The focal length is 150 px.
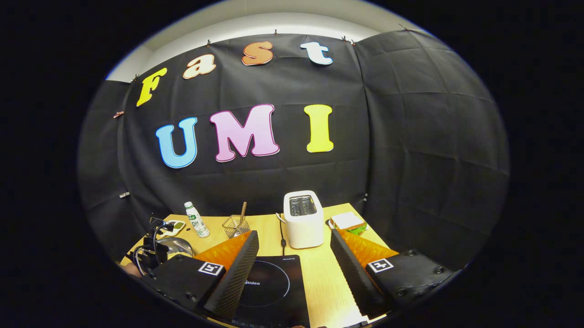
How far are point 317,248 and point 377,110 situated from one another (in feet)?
3.240

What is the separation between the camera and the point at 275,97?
0.751 meters

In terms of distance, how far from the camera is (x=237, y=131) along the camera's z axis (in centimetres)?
74.3

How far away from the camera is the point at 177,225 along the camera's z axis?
572 mm

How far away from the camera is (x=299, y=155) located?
0.841m

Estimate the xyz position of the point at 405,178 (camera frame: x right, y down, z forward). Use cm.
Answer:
(67.8, 7.3, 68.3)

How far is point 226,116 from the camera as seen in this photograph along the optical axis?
28.11 inches

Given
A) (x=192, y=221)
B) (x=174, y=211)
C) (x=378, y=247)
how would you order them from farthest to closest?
(x=174, y=211)
(x=192, y=221)
(x=378, y=247)

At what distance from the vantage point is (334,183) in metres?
0.921

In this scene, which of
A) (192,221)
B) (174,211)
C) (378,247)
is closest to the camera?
(378,247)

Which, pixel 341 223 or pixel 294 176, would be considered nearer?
pixel 341 223

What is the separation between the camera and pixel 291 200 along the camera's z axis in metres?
0.557

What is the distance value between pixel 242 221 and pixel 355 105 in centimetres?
102.5

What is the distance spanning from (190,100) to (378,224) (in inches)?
62.00

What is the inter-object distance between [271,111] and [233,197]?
24.11 inches

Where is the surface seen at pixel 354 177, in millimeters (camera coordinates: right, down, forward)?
(429, 73, 946)

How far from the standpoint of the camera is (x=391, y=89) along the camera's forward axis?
66.1 cm

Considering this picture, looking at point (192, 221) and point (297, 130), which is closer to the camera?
point (192, 221)

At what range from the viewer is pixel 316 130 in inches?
32.46

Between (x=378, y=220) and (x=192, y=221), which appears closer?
(x=192, y=221)

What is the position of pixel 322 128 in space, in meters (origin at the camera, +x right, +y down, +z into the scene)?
(0.180, -0.265, 0.830)

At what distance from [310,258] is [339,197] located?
622 millimetres

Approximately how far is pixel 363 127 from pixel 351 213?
2.241 ft
